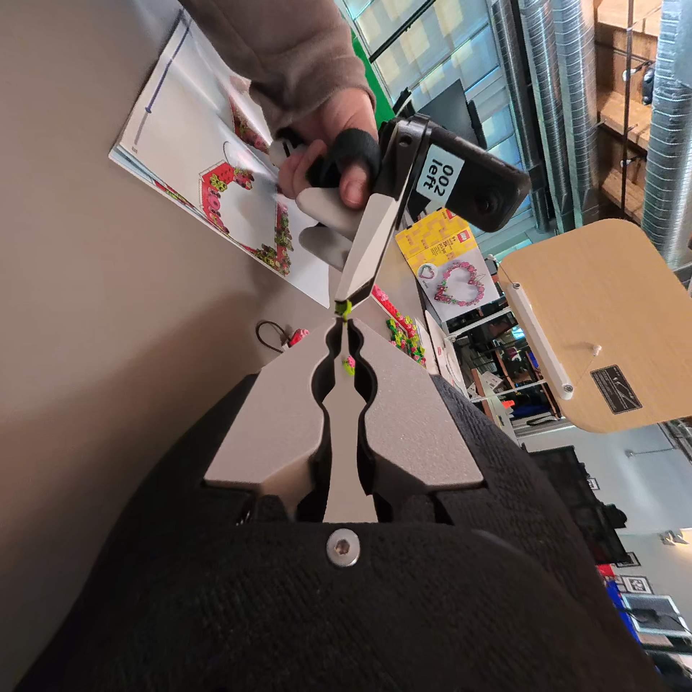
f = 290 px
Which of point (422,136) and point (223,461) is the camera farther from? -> Point (422,136) is further away.
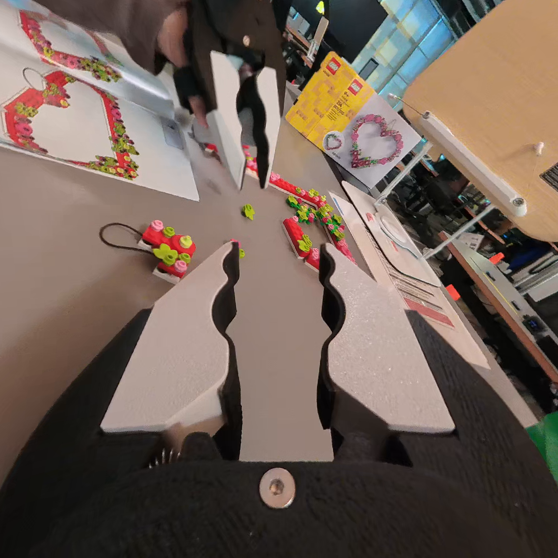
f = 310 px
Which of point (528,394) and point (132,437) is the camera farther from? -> Point (528,394) is further away.
